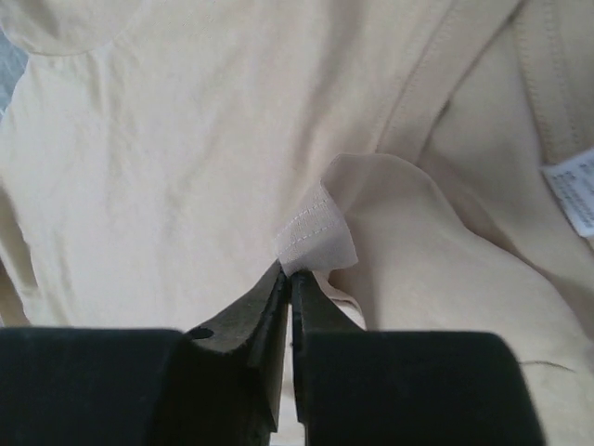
From where the picture was taken, the fabric at (x=188, y=120) is about 20.5 cm away.
Centering the tool tip on the fabric at (x=188, y=120) calls for a sideways translation of 6.1 cm to the left.
